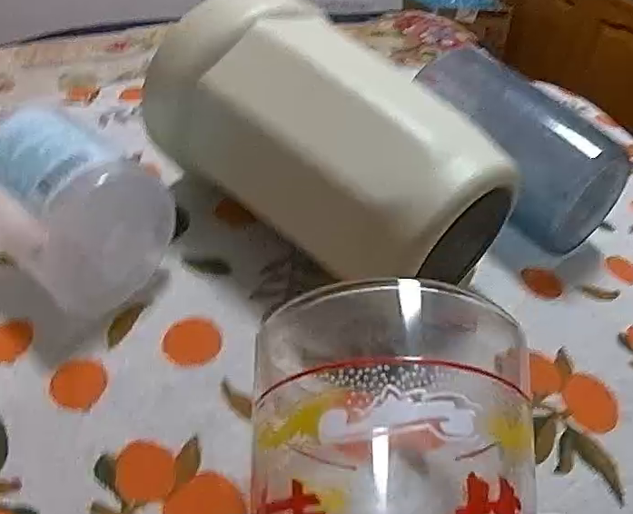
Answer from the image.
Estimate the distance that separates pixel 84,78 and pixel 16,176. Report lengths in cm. ~97 cm
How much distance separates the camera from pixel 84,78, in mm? ~1003 mm
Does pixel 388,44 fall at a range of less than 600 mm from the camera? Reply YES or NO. NO
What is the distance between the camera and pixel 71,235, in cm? ~16 cm
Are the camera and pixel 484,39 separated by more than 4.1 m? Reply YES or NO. NO
